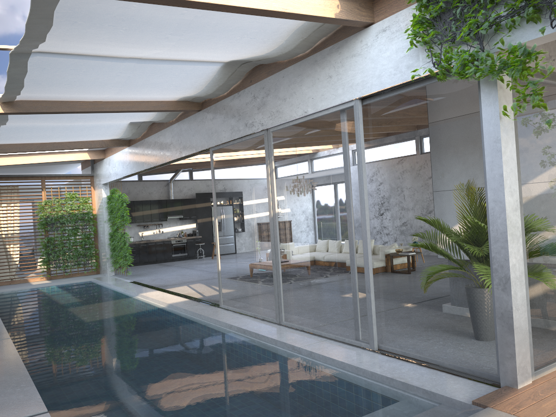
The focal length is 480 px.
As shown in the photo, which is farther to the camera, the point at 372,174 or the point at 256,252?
the point at 256,252

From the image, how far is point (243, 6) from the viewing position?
409 centimetres

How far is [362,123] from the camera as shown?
17.3 feet

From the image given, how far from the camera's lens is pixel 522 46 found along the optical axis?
3572mm

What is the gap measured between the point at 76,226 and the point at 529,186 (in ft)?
43.7

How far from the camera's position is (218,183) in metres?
8.07

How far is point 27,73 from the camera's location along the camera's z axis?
224 inches

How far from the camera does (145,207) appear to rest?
56.9 ft

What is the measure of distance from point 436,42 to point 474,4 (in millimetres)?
425

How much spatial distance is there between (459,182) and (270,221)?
3027 mm

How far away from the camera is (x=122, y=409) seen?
165 inches

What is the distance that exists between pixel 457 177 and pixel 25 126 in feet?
26.8

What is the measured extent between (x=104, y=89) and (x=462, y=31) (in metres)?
4.70

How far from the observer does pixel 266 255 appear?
691cm

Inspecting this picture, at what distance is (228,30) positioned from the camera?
4.98 metres

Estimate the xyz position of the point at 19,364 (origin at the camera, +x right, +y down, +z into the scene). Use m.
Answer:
(-2.96, 1.79, 5.51)

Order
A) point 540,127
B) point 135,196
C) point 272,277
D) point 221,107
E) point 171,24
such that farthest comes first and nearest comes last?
point 135,196
point 221,107
point 272,277
point 171,24
point 540,127

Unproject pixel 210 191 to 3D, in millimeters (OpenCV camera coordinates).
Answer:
(-2675, -682, 19209)

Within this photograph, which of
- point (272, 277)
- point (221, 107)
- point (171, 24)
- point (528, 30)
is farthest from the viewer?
point (221, 107)

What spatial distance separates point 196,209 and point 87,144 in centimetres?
736

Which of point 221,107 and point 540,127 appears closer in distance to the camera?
point 540,127

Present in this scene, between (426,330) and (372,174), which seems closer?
(426,330)

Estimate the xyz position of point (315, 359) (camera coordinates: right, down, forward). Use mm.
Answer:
(410, 1643, 5233)
